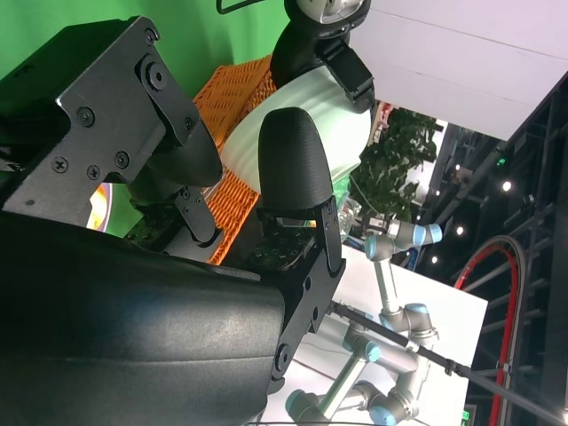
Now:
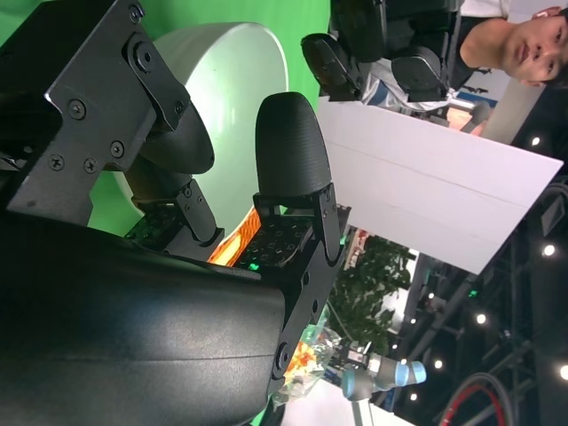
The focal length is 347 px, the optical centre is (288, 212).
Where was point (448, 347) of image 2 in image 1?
[471, 215]
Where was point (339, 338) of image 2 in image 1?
[360, 207]
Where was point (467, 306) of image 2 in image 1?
[493, 175]
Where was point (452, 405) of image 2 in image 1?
[469, 264]
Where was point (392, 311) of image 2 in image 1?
[416, 184]
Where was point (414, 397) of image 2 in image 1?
[434, 259]
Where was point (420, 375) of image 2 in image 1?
[436, 236]
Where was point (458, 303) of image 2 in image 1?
[484, 172]
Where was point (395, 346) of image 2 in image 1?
[419, 217]
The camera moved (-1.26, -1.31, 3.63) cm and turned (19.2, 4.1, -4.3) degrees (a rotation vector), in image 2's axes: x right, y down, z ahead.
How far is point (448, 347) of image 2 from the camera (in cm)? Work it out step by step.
Same point in image 1: (471, 215)
Lens distortion: small
With the camera's turn undone = (471, 215) rotated by (-19.2, -4.1, 4.3) degrees = (446, 348)
Disparity in x = 446 − 448 = -2 px, too small to triangulate
Depth by eye ≈ 501.7 cm
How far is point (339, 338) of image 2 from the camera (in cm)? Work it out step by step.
Same point in image 1: (360, 207)
Lens distortion: small
With the camera's turn undone = (360, 207) rotated by (-19.2, -4.1, 4.3) degrees = (333, 331)
Disparity in y = 331 − 338 = -7 px, too small to triangulate
Depth by eye ≈ 111.4 cm
